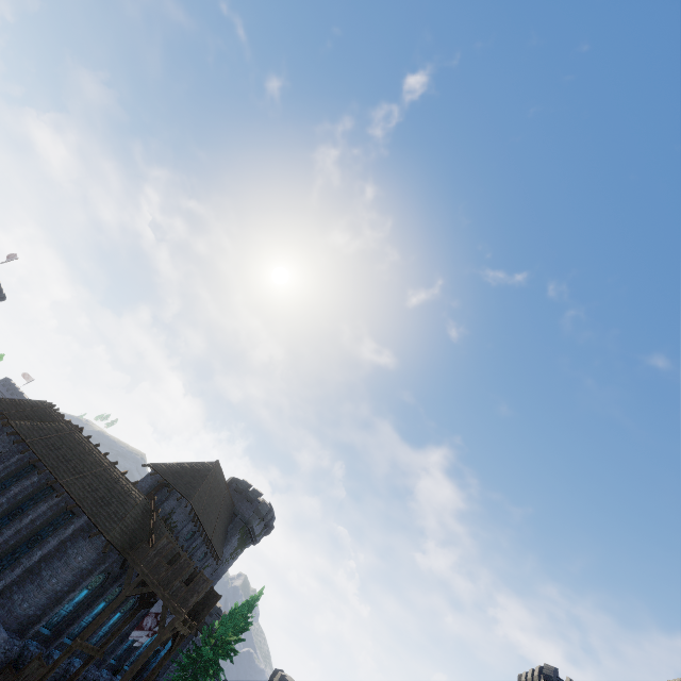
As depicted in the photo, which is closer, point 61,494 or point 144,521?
point 61,494

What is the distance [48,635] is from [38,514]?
7479 millimetres

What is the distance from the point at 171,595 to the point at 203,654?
72.4 ft

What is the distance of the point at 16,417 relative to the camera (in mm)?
33469

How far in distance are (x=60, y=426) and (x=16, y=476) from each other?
5473 mm

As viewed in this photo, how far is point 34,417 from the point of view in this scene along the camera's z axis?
34.4 m

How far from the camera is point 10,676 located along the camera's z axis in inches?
750

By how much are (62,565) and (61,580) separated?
828 millimetres

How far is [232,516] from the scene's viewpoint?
47.2m

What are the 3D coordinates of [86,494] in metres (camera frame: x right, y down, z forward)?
(-18.64, 11.30, 25.02)

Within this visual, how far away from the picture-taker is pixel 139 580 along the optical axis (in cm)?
2267

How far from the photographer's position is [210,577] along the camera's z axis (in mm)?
43625

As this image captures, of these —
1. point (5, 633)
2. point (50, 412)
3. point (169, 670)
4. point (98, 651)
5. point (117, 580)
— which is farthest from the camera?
point (169, 670)

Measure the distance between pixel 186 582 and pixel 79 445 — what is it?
14.9 metres

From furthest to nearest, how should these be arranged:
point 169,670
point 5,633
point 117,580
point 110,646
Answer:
point 169,670 → point 110,646 → point 117,580 → point 5,633

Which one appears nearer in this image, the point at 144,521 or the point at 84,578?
the point at 84,578

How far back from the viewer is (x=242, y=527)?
1812 inches

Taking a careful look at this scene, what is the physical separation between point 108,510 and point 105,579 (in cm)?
505

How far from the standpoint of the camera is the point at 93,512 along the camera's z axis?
78.1 feet

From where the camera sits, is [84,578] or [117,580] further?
[117,580]

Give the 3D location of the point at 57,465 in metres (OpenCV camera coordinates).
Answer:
(-22.06, 9.76, 26.59)

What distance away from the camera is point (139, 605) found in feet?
78.6

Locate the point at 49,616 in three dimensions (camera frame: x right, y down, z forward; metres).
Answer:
(-18.08, 17.16, 21.16)
